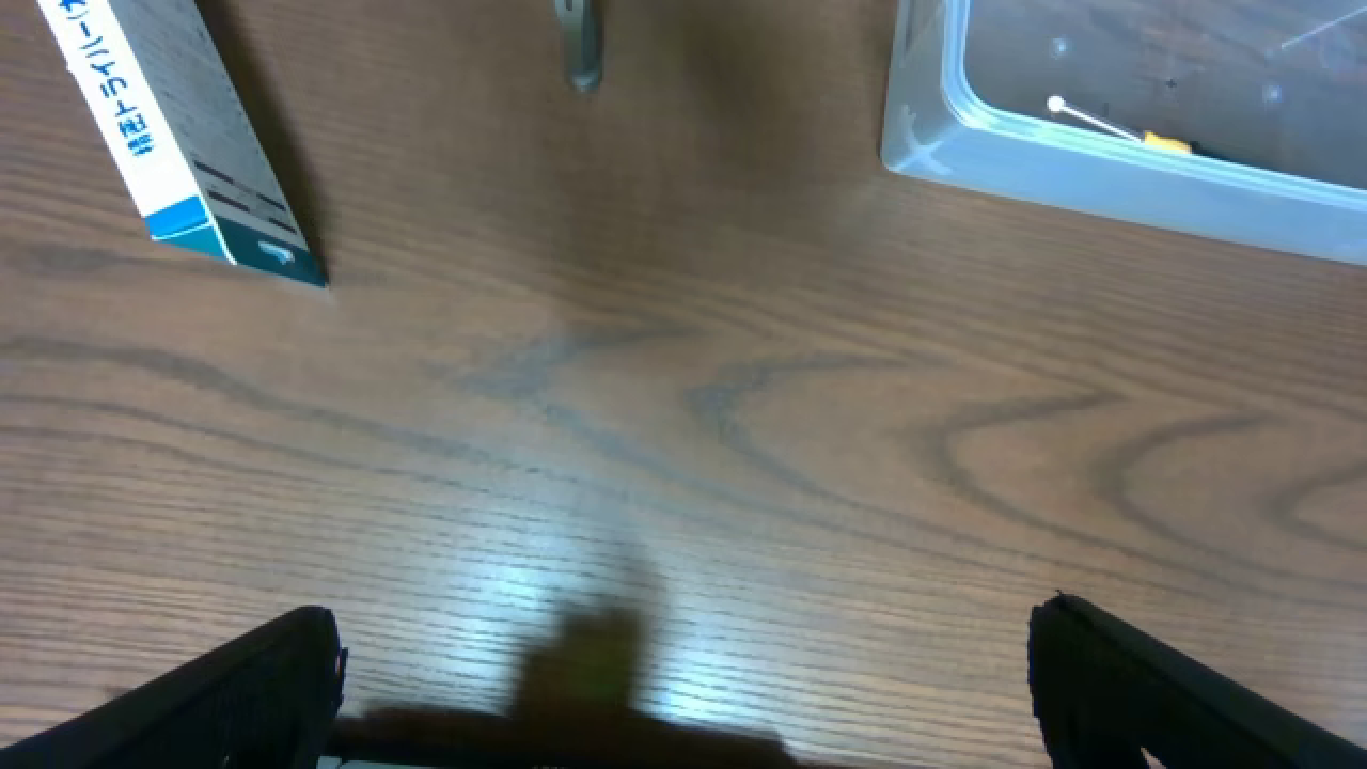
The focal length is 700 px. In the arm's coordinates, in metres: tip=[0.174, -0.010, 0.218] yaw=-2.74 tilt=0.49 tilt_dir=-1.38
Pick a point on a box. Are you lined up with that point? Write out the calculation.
Box: at (139, 52)
Spot straight below the gripper: (628, 469)
Error right in the picture: about -0.175 m
Error up in the picture: about 0.150 m
Picture right, in the arm's axes = (cos(yaw), sin(yaw)) = (cos(-2.74), sin(-2.74)) = (-0.920, -0.391)
Picture up, in the arm's axes = (-sin(yaw), cos(yaw)) = (0.391, -0.920)
Move = error right * picture right + error up * picture up = -0.175 * (-0.920, -0.391) + 0.150 * (0.391, -0.920) = (0.220, -0.070) m
Target = tip + move = (0.174, -0.010) + (0.220, -0.070) = (0.394, -0.080) m
Distance to move = sqrt(0.220^2 + (-0.070)^2) = 0.231 m
Lined up (within 0.02 m)? 0.231 >= 0.02, so no
